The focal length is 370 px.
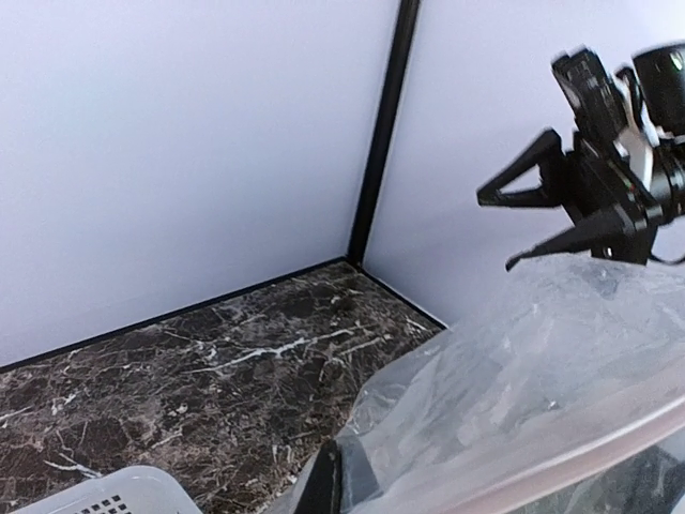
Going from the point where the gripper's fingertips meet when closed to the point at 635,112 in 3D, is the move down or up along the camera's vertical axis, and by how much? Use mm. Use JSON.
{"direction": "up", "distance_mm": 132}

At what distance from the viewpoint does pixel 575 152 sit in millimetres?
225

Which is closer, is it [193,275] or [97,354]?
[97,354]

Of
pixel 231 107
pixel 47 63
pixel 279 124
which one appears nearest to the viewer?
pixel 47 63

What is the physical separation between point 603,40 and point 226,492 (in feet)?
2.560

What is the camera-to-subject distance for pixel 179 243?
540mm

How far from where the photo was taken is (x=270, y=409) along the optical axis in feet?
1.441

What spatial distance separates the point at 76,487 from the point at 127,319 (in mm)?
356

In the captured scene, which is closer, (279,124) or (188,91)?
(188,91)

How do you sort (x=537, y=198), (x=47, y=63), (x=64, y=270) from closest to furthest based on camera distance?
(x=537, y=198)
(x=47, y=63)
(x=64, y=270)

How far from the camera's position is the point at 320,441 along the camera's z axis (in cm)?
41.1

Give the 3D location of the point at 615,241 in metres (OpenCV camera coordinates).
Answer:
(0.159, -0.009, 0.164)

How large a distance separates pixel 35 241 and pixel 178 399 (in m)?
0.284

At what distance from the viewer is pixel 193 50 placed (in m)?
0.413

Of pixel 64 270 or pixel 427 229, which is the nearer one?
pixel 64 270

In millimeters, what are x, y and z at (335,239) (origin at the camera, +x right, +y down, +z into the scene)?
(5, -41, 799)

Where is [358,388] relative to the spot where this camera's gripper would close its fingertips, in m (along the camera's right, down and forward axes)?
(0.032, 0.129, 0.404)

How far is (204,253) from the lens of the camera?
582 millimetres

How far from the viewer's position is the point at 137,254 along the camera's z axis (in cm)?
49.5

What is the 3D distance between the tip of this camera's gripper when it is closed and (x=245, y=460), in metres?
0.344

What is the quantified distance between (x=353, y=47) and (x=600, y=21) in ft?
1.405

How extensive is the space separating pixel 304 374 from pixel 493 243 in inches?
15.65

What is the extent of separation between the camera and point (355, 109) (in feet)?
2.185

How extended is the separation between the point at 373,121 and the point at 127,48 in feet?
1.611

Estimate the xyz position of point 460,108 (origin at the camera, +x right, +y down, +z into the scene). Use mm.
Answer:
(231, -271, 601)

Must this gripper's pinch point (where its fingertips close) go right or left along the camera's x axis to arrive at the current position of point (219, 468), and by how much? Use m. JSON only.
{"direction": "left", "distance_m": 0.130}

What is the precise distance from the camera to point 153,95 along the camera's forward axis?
0.409 meters
